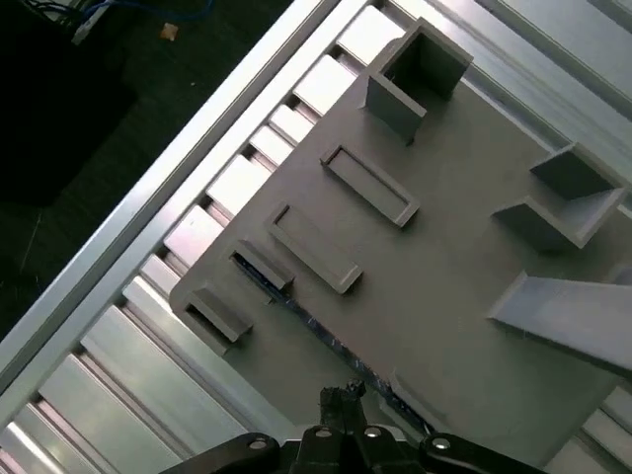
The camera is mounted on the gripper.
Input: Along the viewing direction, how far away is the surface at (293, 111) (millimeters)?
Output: Its depth is about 237 millimeters.
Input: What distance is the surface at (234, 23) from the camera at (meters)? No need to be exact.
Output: It's about 1.11 meters away.
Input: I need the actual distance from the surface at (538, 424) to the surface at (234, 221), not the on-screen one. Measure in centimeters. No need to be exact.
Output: 20 centimeters or so.
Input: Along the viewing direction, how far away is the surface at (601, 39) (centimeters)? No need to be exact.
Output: I'd say 22 centimeters.
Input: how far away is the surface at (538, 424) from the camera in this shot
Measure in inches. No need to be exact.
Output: It's 8 inches away.
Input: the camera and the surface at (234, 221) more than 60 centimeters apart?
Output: no
